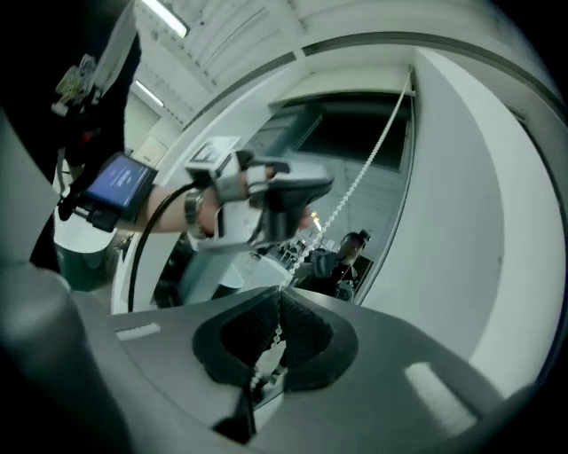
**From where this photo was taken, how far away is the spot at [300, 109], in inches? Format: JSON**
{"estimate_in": 42.3}

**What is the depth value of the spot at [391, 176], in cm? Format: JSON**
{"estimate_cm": 151.6}

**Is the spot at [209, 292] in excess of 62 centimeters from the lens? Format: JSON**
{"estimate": true}

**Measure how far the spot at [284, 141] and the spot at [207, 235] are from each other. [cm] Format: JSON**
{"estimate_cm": 92.5}

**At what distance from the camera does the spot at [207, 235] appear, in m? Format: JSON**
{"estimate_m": 0.155}

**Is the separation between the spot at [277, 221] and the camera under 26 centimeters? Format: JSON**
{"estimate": true}

